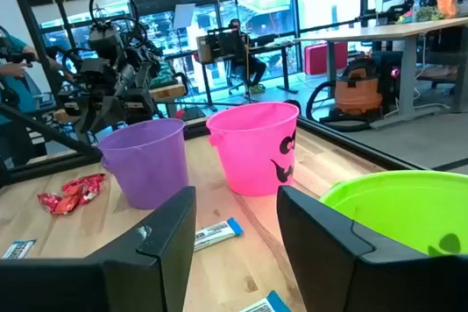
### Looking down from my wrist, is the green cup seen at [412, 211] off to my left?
No.

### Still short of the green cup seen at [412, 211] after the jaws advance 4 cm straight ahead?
Yes.

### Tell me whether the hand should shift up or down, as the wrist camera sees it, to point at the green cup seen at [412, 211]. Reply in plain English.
Down.

